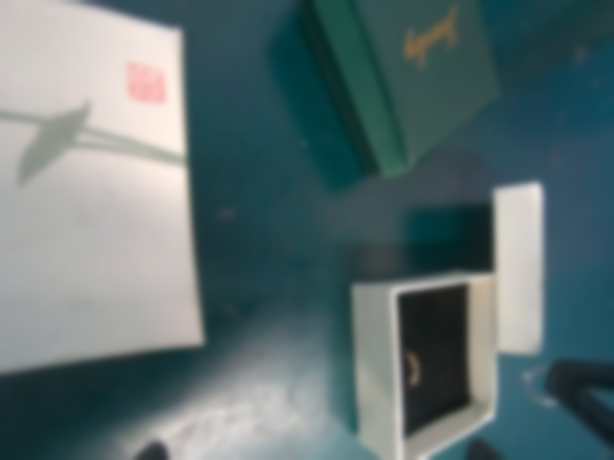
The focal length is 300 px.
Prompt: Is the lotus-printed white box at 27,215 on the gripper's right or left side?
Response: left

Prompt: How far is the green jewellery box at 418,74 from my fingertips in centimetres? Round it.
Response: 14cm

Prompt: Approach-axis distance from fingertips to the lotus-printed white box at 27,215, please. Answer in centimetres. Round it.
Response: 1cm

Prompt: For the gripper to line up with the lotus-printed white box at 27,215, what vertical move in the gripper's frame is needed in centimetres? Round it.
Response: up 7cm

